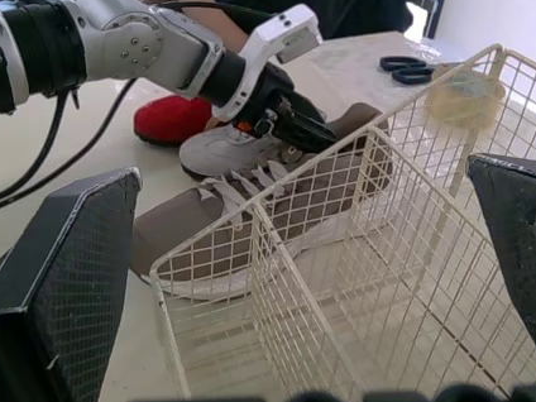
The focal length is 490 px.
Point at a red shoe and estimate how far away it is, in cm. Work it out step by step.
Pixel: (168, 120)
Edge pixels: (134, 121), (209, 121)
Size in the image = 209 - 134 = 75 px
True size ≈ 8.4 cm
Distance = focal length × true size / size in the image = 490 × 8.4 / 75 = 54.9 cm
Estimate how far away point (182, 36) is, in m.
0.380
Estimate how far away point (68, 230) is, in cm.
7.0
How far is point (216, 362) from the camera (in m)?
0.357
